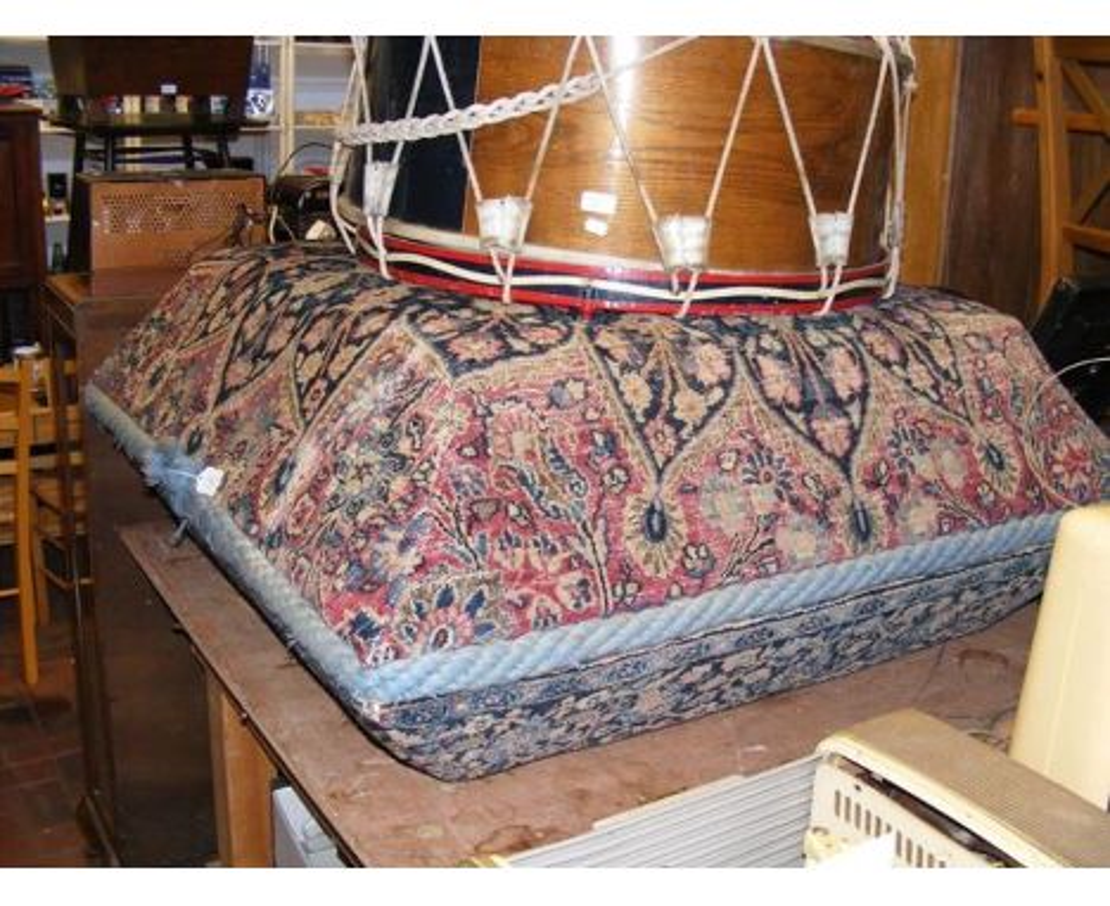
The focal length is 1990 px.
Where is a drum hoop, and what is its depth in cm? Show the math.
Location: (579, 257)
Endpoints: (352, 205), (878, 266)
Apparent size = √((878 − 352)² + (266 − 205)²) = 530 px
True size ≈ 38.2 cm
Depth = focal length × true size ÷ apparent size = 1990 × 38.2 ÷ 530 = 143.4 cm
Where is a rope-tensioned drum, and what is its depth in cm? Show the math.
Location: (670, 226)
Endpoints: (333, 164), (902, 193)
Apparent size = √((902 − 333)² + (193 − 164)²) = 570 px
True size ≈ 40.6 cm
Depth = focal length × true size ÷ apparent size = 1990 × 40.6 ÷ 570 = 141.7 cm
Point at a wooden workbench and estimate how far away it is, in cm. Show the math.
Location: (520, 795)
Endpoints: (214, 738), (1011, 703)
Apparent size = √((1011 − 214)² + (738 − 703)²) = 798 px
True size ≈ 57.5 cm
Depth = focal length × true size ÷ apparent size = 1990 × 57.5 ÷ 798 = 143.4 cm
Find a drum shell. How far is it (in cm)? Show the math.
Location: (660, 148)
Endpoints: (409, 148), (888, 152)
Apparent size = √((888 − 409)² + (152 − 148)²) = 479 px
True size ≈ 33.7 cm
Depth = focal length × true size ÷ apparent size = 1990 × 33.7 ÷ 479 = 140.0 cm
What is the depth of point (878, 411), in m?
1.45
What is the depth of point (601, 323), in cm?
139.6
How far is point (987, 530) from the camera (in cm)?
146.4
